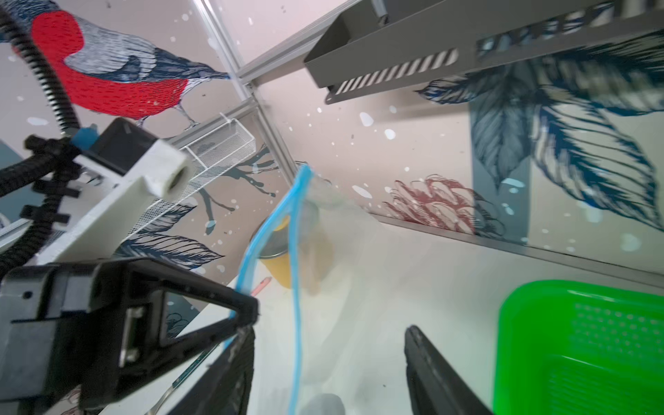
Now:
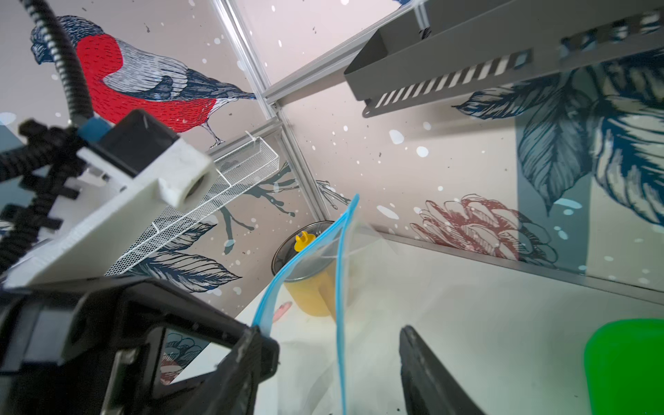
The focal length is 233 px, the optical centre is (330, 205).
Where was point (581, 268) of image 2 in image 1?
[523, 240]
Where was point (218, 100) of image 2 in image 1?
[190, 80]
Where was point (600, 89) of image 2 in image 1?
[536, 79]
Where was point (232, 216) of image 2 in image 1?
[212, 197]
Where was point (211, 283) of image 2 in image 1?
[194, 262]
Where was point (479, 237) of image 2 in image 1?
[441, 213]
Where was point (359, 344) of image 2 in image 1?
[329, 311]
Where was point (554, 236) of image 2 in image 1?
[502, 212]
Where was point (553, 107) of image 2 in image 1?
[500, 94]
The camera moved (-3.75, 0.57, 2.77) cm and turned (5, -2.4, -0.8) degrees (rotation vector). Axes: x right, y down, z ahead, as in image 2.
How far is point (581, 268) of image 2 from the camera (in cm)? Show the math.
Match in image 1: (523, 240)
Lens distortion: small
With the camera's turn undone = (523, 240) rotated by (-5, 2.4, 0.8) degrees = (543, 266)
Disparity in x = 543 - 581 = -38 px
Pixels from centre = 543 - 330 = 213 px
Depth = (focal length * move right - pixels from centre * move ahead) / disparity = (233 * (-3.75) - 213 * 2.77) / (-38) = (-873.75 - 590.01) / (-38) = -1463.76 / (-38) = 38.5 cm
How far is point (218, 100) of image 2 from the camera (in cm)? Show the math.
Match in image 1: (190, 80)
Lens distortion: small, but non-square pixels can throw off triangulation
Depth ≈ 59.8 cm
